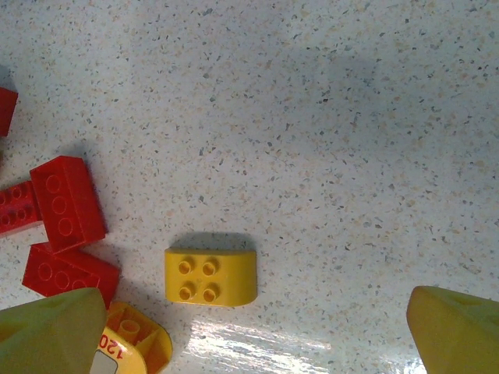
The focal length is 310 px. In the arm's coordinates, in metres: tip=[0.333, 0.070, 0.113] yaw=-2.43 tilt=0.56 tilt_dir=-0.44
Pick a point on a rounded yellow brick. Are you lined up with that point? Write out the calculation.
Rounded yellow brick: at (210, 276)
Where the gripper would land: (294, 251)
Gap right in the image ≈ -0.049 m
Gap up in the image ≈ -0.014 m
Image right, in the arm's axes = (cos(yaw), sin(yaw)) = (cos(-2.43), sin(-2.43)) = (-0.757, -0.653)
Image up, in the arm's axes = (-sin(yaw), cos(yaw)) = (0.653, -0.757)
Move = gap right * image right + gap up * image up = -0.049 * (-0.757, -0.653) + (-0.014) * (0.653, -0.757) = (0.028, 0.043) m
New position = tip + move = (0.333, 0.070) + (0.028, 0.043) = (0.361, 0.113) m
Length of the move = sqrt(0.028^2 + 0.043^2) = 0.051 m
Lined up (within 0.02 m)? 0.051 >= 0.02, so no
